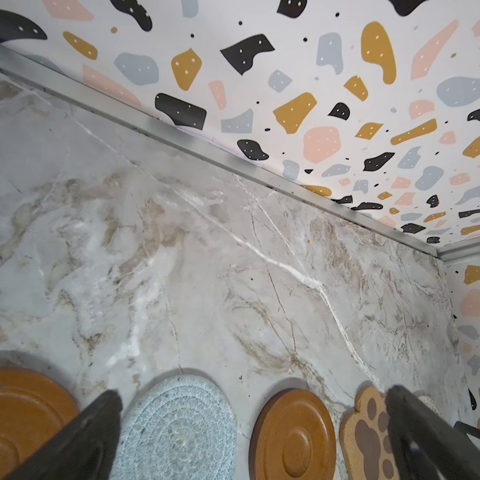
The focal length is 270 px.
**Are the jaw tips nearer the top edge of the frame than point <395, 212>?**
No.

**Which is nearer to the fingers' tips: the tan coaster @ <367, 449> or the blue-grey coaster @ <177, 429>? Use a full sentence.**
Relative to the fingertips, the closer of the tan coaster @ <367, 449> and the blue-grey coaster @ <177, 429> is the blue-grey coaster.

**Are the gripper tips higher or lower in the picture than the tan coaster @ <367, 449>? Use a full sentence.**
In the picture, the gripper tips appear higher than the tan coaster @ <367, 449>.

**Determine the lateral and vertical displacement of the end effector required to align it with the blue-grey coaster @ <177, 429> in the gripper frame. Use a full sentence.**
To center the blue-grey coaster @ <177, 429> on the tool axis, the gripper moves 2.3 inches to the left and 5.1 inches down.

